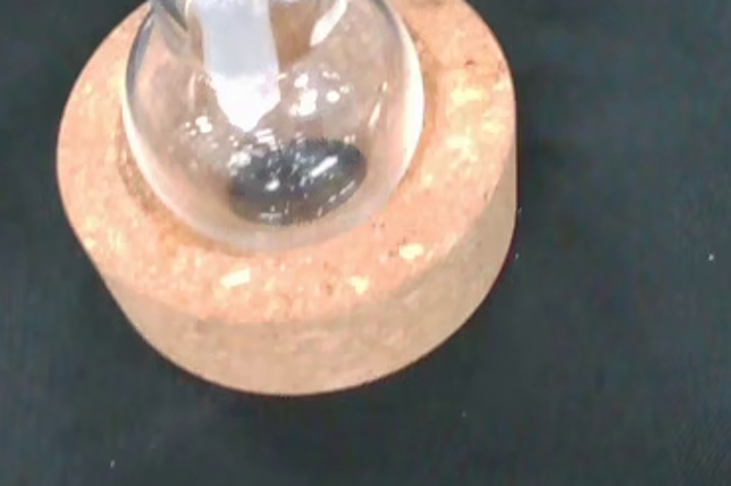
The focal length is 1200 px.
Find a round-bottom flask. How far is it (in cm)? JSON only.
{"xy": [277, 155], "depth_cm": 18.6}
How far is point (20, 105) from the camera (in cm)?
25.3
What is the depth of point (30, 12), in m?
0.267
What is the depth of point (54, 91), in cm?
25.4
